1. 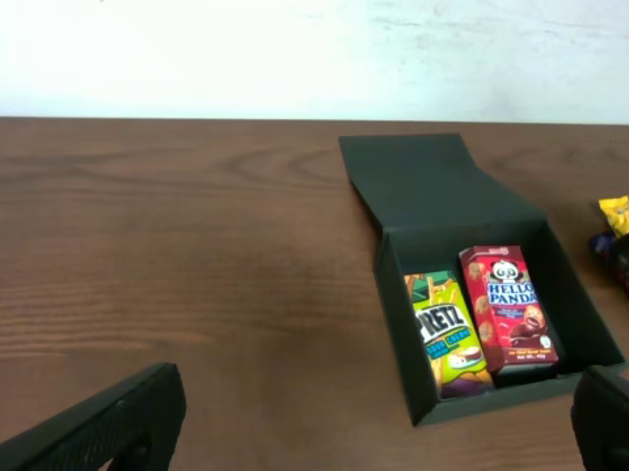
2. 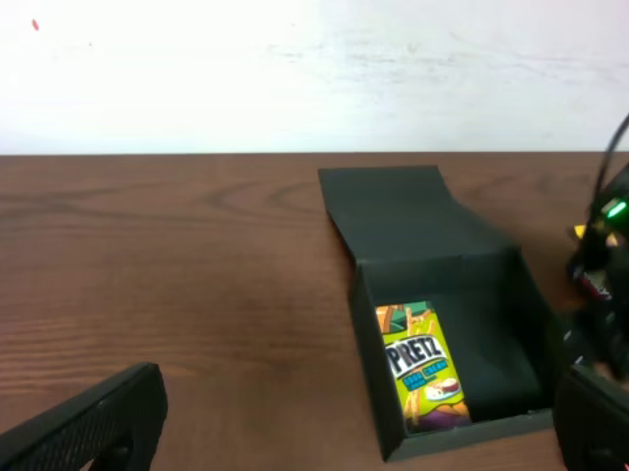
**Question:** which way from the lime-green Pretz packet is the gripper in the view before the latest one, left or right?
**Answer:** left

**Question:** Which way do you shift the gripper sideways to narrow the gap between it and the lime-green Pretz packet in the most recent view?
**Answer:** right

